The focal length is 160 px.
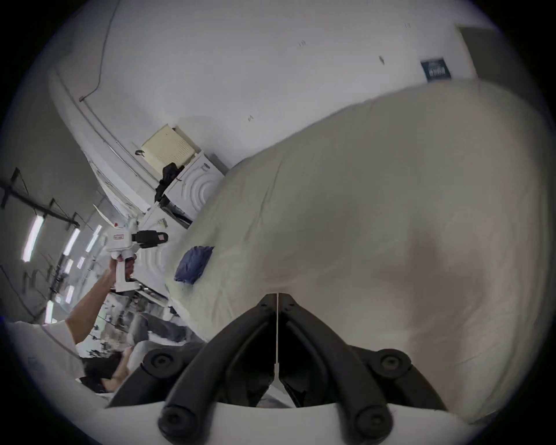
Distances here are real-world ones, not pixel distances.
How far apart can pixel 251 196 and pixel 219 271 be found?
342 millimetres

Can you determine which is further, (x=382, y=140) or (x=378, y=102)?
(x=378, y=102)

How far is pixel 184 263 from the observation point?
0.59 metres

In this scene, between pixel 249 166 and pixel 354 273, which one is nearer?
pixel 354 273

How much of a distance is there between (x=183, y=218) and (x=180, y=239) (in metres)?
0.20

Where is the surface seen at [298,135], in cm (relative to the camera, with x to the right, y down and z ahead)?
(12.5, -53.2, 90.3)

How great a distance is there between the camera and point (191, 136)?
1411mm

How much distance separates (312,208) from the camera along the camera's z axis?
15.30 inches

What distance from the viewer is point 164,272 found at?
1.04 m

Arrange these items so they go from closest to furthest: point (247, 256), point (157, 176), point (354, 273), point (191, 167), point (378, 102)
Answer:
1. point (354, 273)
2. point (247, 256)
3. point (378, 102)
4. point (191, 167)
5. point (157, 176)

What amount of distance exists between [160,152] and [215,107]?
665 mm

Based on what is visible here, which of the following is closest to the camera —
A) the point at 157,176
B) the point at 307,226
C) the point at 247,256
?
the point at 307,226

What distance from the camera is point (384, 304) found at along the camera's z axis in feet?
0.57

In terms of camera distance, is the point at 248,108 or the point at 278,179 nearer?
the point at 278,179

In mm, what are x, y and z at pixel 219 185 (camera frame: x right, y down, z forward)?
(-520, -333, 1369)

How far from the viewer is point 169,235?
1.11m

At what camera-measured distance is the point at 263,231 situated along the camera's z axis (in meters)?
0.46

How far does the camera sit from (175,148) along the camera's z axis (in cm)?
129.7

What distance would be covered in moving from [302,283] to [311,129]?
85.0cm

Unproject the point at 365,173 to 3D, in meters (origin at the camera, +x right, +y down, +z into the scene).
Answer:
(0.207, -0.116, 0.342)

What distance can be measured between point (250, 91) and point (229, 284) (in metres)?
1.17

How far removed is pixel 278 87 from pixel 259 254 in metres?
1.03

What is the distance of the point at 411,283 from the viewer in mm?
165
